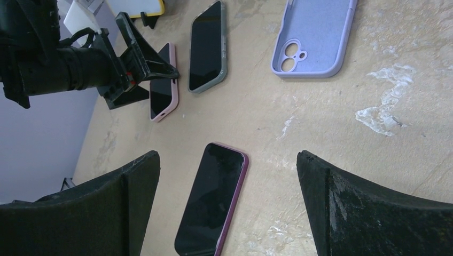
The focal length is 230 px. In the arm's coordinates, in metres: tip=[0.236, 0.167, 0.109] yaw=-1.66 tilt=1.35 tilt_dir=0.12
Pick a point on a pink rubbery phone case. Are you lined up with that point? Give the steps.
Pink rubbery phone case: pixel (175, 97)
Going straight down, the gripper lands at: (301, 176)
Offset right in the image ≈ -0.197 m
Offset up in the image ≈ 0.152 m
Image right, in the arm's axes = (cos(yaw), sin(yaw)) = (cos(-1.66), sin(-1.66)) = (-0.089, -0.996)
Image up, in the arm's axes = (-sin(yaw), cos(yaw)) = (0.996, -0.089)
Move = offset right × image right + offset up × image up = -0.197 × (-0.089, -0.996) + 0.152 × (0.996, -0.089) = (0.169, 0.183) m
Goal = tip + move = (0.236, 0.167) + (0.169, 0.183) = (0.405, 0.350) m
Distance to move = √(0.169² + 0.183²) = 0.249 m
Lined up (within 0.02 m)? 0.249 ≥ 0.02, so no
